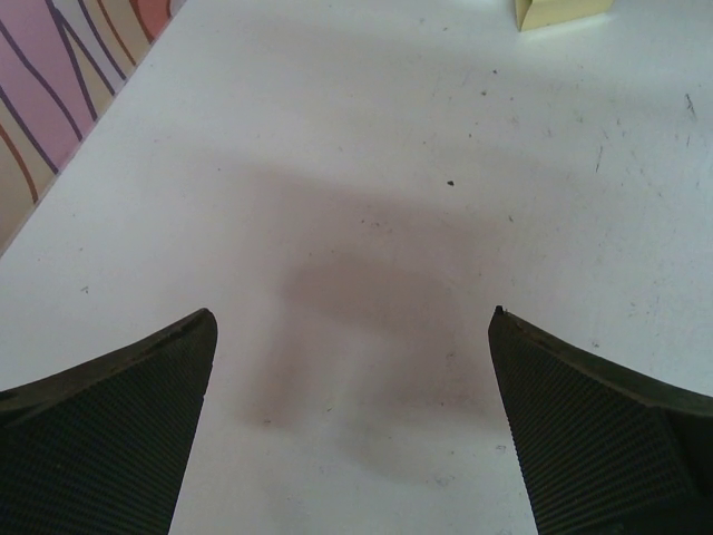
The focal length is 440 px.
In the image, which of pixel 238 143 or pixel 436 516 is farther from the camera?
pixel 238 143

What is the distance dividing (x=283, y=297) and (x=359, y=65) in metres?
0.143

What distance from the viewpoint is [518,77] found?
237 millimetres

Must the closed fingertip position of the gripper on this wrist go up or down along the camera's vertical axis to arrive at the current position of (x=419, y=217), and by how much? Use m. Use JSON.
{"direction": "up", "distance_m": 0.042}

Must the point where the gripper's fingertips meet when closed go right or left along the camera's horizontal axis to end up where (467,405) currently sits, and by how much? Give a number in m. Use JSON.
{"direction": "right", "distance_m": 0.047}

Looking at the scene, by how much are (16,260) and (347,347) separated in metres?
0.184

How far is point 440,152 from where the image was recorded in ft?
0.736

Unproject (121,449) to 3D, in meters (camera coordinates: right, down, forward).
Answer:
(-0.048, 0.038, 0.089)

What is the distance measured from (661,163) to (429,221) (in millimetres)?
115

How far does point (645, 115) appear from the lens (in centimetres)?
22.0

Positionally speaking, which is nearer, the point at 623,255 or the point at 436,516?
the point at 436,516

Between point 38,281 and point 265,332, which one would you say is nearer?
point 265,332

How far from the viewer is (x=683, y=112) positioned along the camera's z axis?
218 mm

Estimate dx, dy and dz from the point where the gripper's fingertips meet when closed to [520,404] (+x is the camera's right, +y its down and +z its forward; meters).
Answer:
(0.048, 0.020, -0.028)

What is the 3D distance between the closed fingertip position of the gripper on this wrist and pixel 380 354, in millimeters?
47

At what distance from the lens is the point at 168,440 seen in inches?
4.39

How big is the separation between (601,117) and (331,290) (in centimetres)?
16.3

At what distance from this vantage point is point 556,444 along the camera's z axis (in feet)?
0.331

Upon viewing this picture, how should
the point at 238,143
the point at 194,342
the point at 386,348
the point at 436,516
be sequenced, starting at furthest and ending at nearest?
the point at 238,143 > the point at 386,348 > the point at 436,516 > the point at 194,342

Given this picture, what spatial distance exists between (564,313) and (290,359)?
0.121 m

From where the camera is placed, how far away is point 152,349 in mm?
106

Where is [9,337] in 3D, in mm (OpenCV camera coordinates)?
(-171, 34, 213)

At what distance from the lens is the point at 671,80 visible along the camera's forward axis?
22.5cm

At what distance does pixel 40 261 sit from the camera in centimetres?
22.7

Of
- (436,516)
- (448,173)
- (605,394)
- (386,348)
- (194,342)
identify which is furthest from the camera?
(448,173)

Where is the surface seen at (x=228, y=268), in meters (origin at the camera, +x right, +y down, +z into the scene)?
(-0.062, 0.000, 0.214)

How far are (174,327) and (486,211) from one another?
0.149m
